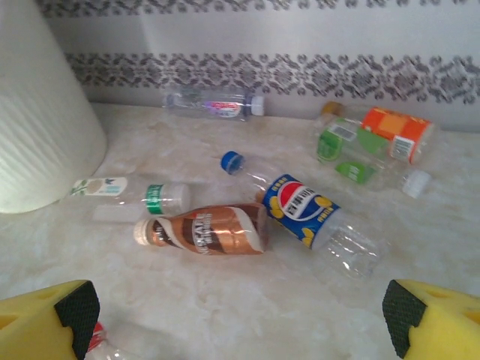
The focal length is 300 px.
Lengthwise, the blue-labelled bottle at x=304, y=210 comes in at around 0.23 metres.
The blue-labelled bottle at x=304, y=210 measures 0.05 metres across.
The image puts the blue-labelled bottle at x=304, y=210 at a depth of 0.32 metres.
Measured point to point, the blue-labelled bottle at x=304, y=210 and the brown coffee bottle at x=206, y=231 are 0.11 metres apart.
The range from the camera to the brown coffee bottle at x=206, y=231 is 0.32 metres.
